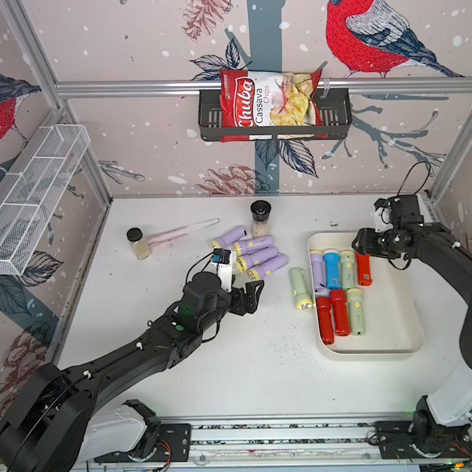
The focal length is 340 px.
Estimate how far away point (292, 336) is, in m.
0.905
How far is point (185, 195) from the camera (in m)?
1.273
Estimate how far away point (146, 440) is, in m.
0.647
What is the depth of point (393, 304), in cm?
95.9
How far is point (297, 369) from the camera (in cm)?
85.1
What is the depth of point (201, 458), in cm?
73.0
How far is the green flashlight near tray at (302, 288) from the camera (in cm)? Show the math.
Endpoints: (299, 266), (305, 310)
Actual span ≈ 13.1 cm
Apparent span = √((305 − 299)² + (310 − 266)²) = 44 px
Depth = focal length × actual span ÷ apparent span = 340 × 13.1 ÷ 44 = 101.2 cm
